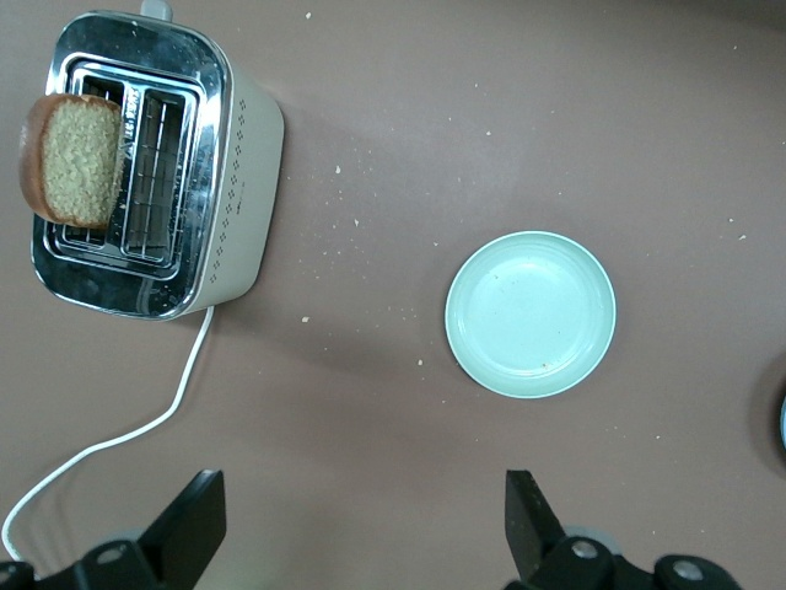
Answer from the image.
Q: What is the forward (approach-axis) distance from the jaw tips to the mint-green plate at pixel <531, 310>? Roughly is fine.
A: 16 inches
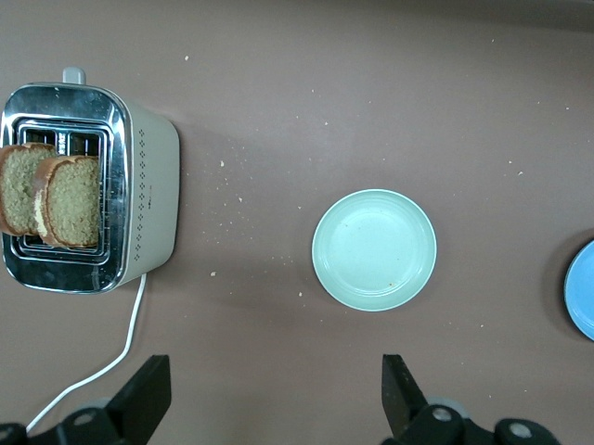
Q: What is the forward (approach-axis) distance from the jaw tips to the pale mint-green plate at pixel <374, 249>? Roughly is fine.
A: 17 inches
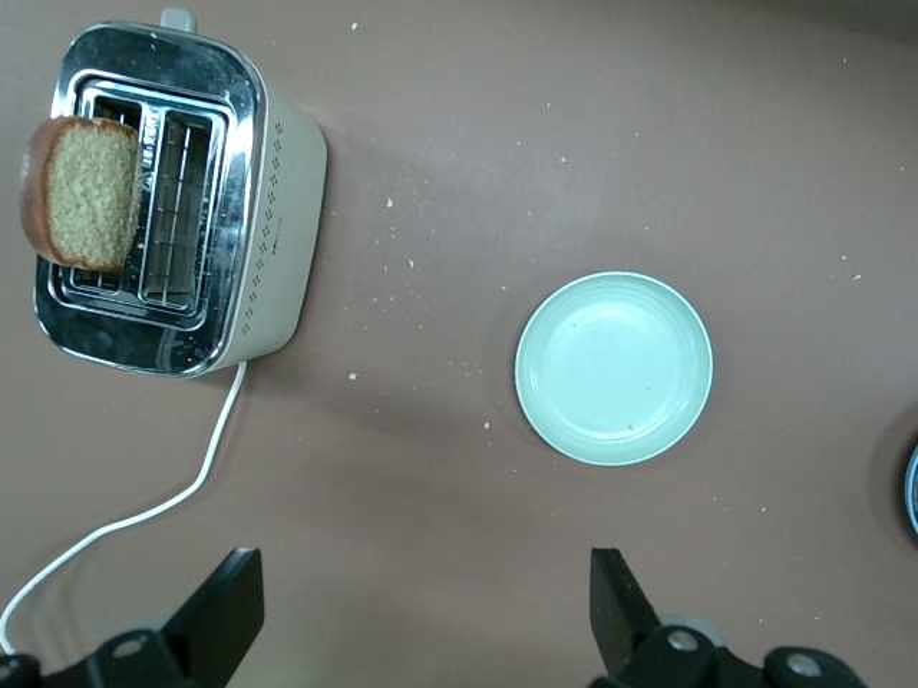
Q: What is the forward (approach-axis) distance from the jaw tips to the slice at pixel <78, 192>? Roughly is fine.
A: 9 inches
